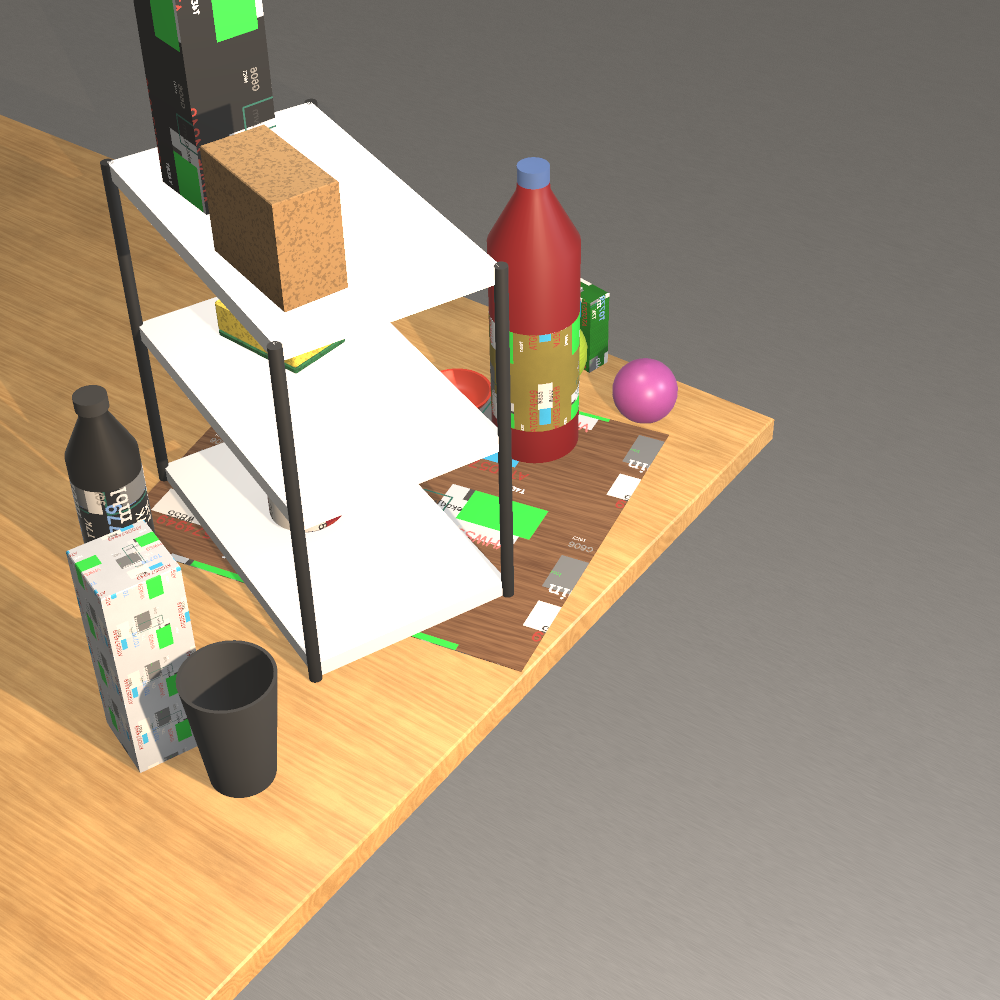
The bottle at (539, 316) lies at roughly 5.4 feet from the camera.
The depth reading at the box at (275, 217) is 4.2 feet.
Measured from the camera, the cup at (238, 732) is 4.5 feet away.
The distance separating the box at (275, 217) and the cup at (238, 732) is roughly 1.3 feet.
